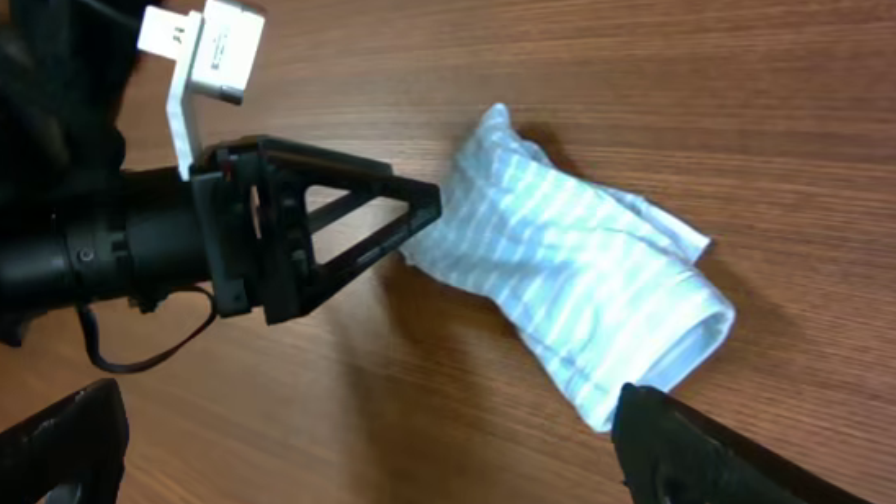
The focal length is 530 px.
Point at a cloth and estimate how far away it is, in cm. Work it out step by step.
Pixel: (545, 241)
Opposite edges: (455, 157), (691, 370)
Size in the image = sqrt((691 - 455)^2 + (370 - 157)^2) = 318 px
Actual size ≈ 15.2 cm
Depth = focal length * actual size / size in the image = 530 * 15.2 / 318 = 25.3 cm
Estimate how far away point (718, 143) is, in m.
0.262
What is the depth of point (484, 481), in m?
0.287
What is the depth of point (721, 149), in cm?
26.1
